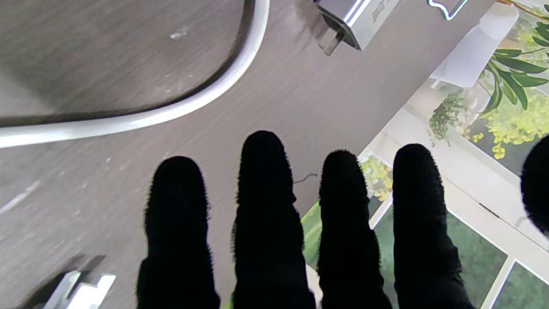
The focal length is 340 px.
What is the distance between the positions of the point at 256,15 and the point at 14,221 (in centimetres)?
13.5

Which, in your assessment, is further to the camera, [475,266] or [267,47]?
[475,266]

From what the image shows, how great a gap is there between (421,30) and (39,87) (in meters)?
0.410

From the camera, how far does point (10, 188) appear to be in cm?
14.4

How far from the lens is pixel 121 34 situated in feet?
0.439

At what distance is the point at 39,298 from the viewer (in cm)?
19.6

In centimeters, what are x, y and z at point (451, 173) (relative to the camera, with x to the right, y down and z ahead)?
(30.9, 3.4, 55.4)

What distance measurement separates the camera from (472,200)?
537 millimetres

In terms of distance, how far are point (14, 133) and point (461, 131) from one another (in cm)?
62.8

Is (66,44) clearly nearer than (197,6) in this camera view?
Yes

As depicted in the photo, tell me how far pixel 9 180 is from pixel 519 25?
88.7 centimetres

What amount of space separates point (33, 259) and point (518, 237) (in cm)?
61.9

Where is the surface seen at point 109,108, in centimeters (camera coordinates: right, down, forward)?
(-6.6, -1.9, 15.1)

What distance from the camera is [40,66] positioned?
12.3cm

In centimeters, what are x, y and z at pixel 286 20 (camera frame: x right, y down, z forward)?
(0.8, -7.8, 19.8)

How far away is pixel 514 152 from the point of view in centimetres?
56.5

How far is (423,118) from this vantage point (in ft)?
1.944

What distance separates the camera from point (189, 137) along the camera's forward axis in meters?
0.202

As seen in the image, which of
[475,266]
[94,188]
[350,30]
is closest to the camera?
[94,188]

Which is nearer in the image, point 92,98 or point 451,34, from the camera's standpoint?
point 92,98

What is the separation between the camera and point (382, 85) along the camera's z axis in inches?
16.80

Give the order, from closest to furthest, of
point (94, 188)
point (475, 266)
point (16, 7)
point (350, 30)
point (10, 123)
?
point (16, 7) < point (10, 123) < point (94, 188) < point (350, 30) < point (475, 266)

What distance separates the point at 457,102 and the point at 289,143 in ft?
1.484
